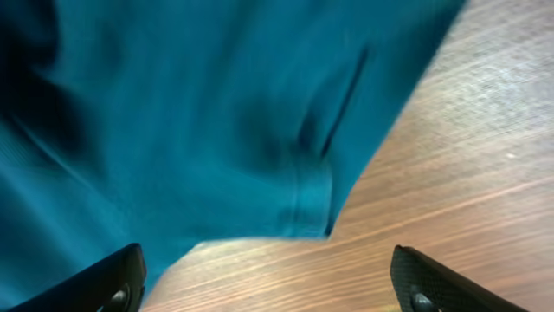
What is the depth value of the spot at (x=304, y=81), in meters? 0.130 m
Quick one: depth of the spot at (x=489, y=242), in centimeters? 19.8 cm
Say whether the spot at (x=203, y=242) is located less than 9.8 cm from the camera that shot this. no
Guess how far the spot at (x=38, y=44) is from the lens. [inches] 4.7 in
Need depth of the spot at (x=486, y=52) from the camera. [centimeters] 12.3 cm
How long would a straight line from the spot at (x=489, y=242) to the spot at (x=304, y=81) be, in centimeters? 18.2 cm
